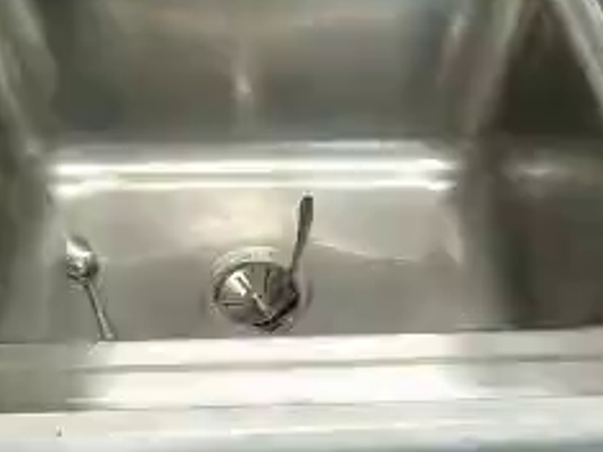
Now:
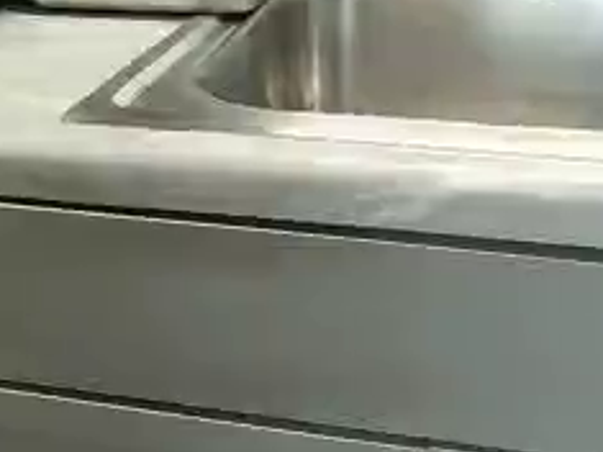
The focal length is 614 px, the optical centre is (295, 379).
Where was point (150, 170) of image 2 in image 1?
out of view
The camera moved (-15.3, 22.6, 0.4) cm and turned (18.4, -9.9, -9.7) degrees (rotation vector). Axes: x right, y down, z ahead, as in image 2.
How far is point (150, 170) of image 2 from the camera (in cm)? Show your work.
Same point in image 1: out of view, so can't triangulate
Depth by eye ≈ 32.7 cm
